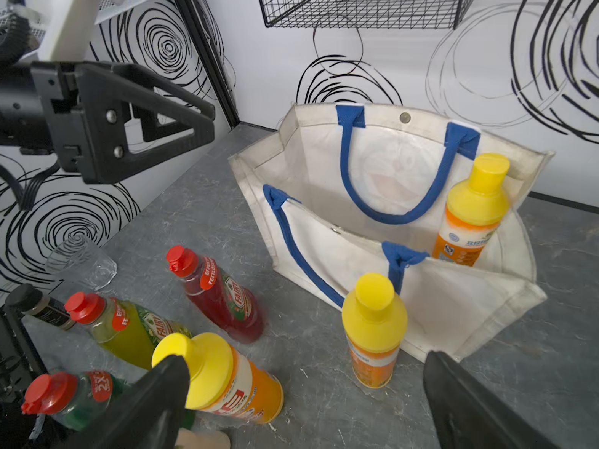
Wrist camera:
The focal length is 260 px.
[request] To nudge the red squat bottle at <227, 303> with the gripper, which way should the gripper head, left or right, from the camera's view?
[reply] left
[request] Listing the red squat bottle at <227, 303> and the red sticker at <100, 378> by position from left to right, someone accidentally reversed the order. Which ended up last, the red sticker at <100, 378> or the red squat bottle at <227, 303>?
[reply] the red sticker
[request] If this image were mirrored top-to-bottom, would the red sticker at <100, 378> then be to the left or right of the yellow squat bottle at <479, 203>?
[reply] left
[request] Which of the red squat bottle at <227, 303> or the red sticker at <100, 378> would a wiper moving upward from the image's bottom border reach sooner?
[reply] the red sticker
